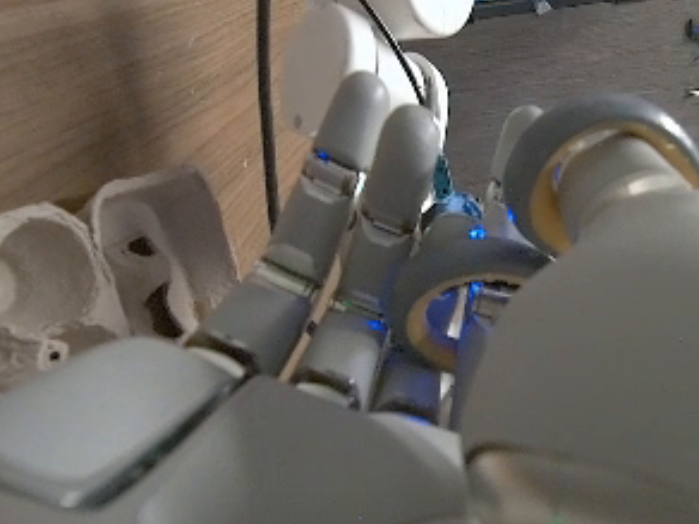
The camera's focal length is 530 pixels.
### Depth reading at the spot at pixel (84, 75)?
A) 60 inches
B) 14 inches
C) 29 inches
B)

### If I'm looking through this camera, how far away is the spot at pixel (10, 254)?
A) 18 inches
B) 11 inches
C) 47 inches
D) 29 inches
B)

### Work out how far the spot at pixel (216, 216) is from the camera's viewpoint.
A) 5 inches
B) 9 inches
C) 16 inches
C)

